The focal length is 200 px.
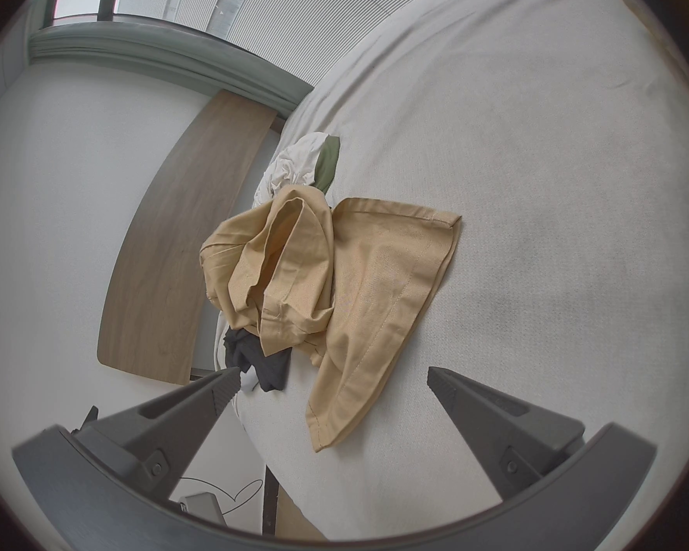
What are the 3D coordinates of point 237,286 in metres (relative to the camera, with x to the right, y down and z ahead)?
(-0.146, 0.016, 0.254)

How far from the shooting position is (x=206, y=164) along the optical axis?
721 millimetres

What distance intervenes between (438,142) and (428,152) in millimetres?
15

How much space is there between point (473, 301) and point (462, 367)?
0.043 meters

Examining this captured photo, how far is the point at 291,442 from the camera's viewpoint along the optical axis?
0.721ft

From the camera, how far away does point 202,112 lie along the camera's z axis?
0.706 meters

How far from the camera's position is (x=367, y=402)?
0.441ft

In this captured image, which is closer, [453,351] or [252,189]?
[453,351]

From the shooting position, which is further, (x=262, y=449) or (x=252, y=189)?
(x=252, y=189)

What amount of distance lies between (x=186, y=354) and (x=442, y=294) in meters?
0.868

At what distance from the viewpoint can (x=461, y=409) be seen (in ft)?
0.216

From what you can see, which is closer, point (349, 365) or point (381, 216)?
point (349, 365)

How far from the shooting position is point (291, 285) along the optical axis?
18.6cm

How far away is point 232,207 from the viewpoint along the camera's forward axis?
0.782 m

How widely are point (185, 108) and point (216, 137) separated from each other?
34.9 centimetres

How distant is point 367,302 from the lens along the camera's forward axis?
156 millimetres

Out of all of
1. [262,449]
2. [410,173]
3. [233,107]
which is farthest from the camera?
[233,107]

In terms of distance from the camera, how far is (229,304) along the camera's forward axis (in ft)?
0.885

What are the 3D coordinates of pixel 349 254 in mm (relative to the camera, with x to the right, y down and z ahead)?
(5, -20, 200)

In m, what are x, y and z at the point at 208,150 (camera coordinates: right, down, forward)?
(-0.637, -0.591, 0.726)

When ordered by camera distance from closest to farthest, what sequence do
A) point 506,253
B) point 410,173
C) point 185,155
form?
point 506,253
point 410,173
point 185,155

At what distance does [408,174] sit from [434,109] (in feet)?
0.311

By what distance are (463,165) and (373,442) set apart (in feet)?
0.812
